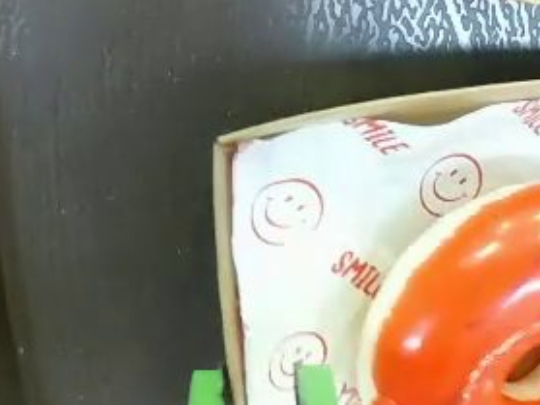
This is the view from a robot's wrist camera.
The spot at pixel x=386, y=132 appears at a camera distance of 7 inches.
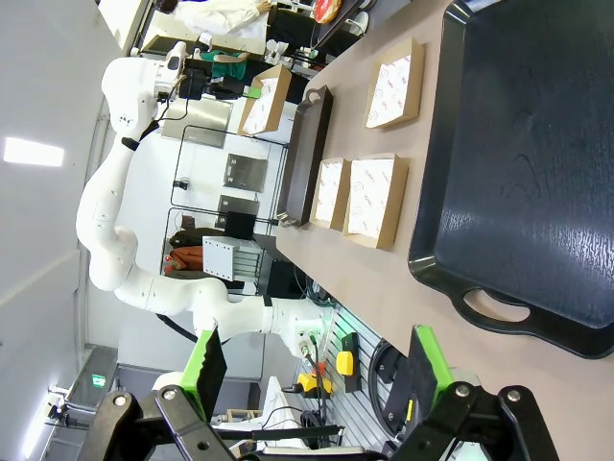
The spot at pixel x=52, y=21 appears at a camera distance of 68 inches.
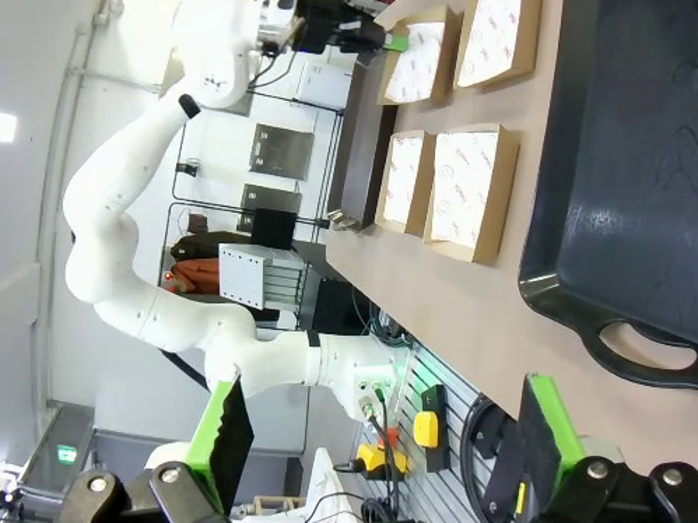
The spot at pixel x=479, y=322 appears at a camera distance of 21 inches.
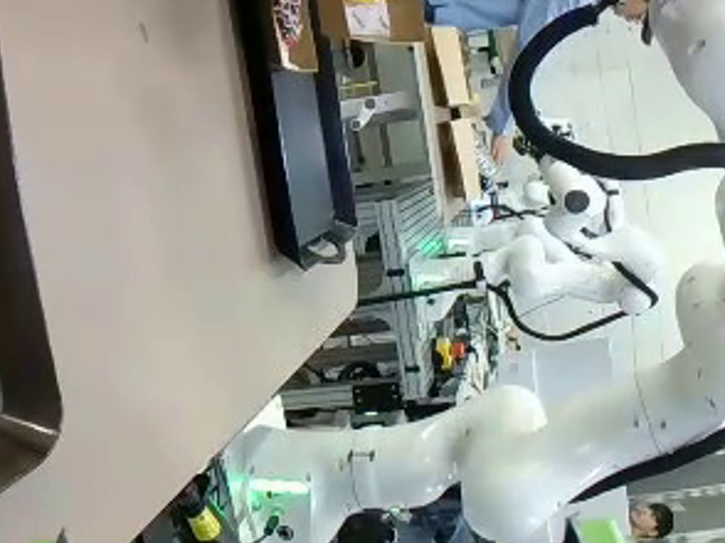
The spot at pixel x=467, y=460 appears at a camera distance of 43 inches.
